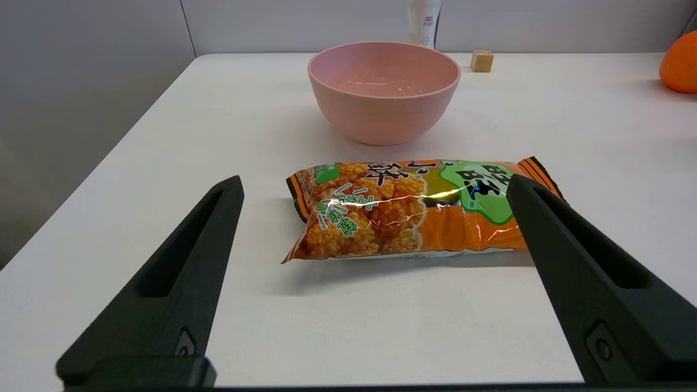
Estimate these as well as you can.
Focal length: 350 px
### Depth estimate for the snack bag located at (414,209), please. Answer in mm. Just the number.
232

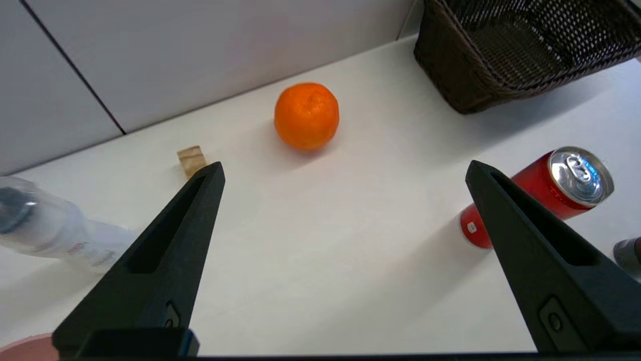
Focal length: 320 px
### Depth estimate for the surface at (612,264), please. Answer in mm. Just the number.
74

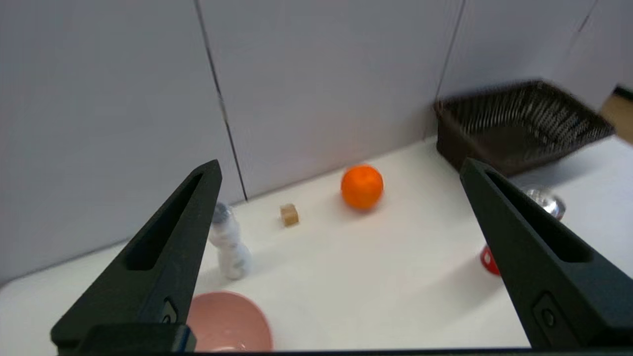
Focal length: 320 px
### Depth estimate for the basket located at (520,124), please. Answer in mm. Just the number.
728

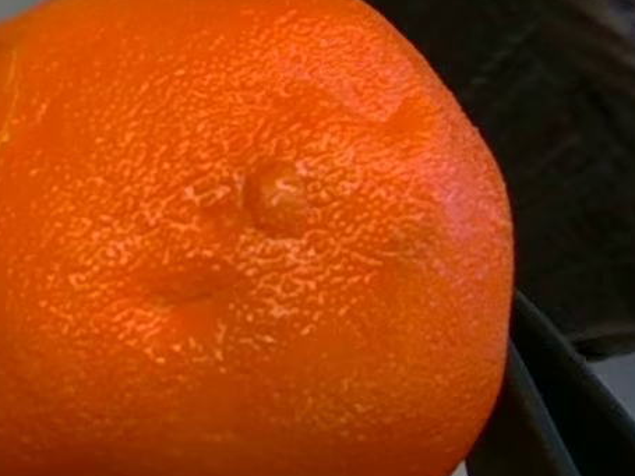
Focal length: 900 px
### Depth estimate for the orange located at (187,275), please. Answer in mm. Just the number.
74

